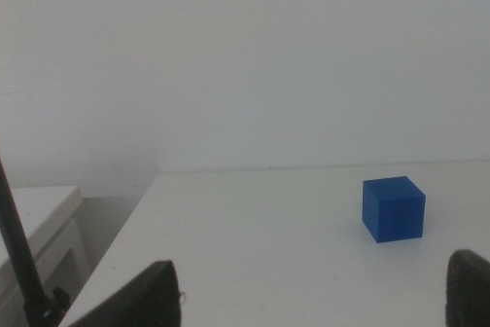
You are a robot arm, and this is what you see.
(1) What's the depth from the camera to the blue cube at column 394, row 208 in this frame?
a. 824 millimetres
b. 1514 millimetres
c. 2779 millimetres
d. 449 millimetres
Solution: d
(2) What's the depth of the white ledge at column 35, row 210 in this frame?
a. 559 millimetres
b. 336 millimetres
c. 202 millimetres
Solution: a
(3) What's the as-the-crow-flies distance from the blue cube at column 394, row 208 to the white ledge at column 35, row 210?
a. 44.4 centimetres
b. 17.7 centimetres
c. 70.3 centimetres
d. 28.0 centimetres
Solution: a
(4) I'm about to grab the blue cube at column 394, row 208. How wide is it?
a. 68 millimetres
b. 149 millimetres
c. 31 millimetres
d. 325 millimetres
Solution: a
